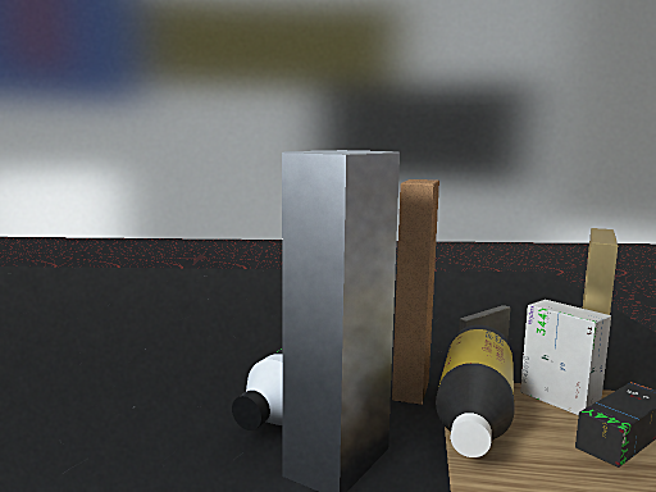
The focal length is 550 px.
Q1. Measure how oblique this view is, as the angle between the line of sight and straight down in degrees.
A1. about 79 deg

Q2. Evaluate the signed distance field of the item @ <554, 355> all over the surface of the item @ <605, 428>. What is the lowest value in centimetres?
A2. about 2.1 cm

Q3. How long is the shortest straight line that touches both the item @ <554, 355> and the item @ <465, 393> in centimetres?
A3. about 1.0 cm

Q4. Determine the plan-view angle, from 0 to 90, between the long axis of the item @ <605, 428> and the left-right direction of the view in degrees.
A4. about 38 deg

